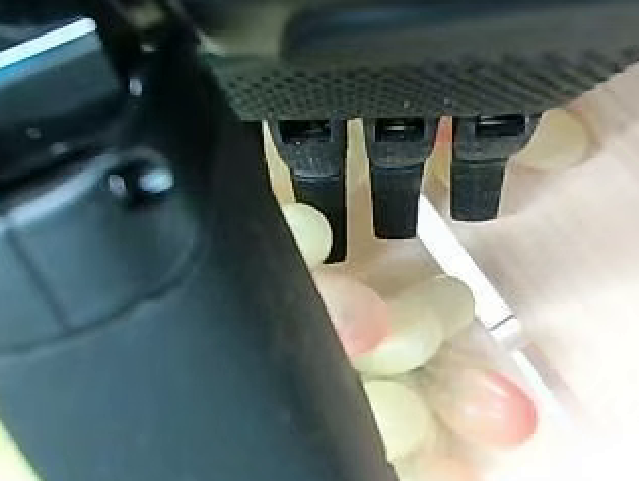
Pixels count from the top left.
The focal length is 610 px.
[request] How far from the camera would you say the spot at pixel (266,376) is (cm)?
[reply] approx. 6.5 cm
[request] Guess how far the spot at pixel (181,421) is from the lens. In cm, please.
[reply] approx. 6.2 cm
[request] which is nearer, the spot at pixel (260,43) or the spot at pixel (498,191)
[reply] the spot at pixel (260,43)
[request] distance camera the spot at pixel (167,254)
In cm, please.
[reply] approx. 5.7 cm
[request] what's the real distance the spot at pixel (185,41) to the spot at pixel (260,43)
In cm, please.
[reply] approx. 1.0 cm
[request] Measure how far the spot at pixel (266,376) and the spot at pixel (167,254) are from each other. In cm, please.
[reply] approx. 1.8 cm
[request] i need the depth for the spot at pixel (246,471)
In cm, please.
[reply] approx. 6.5 cm
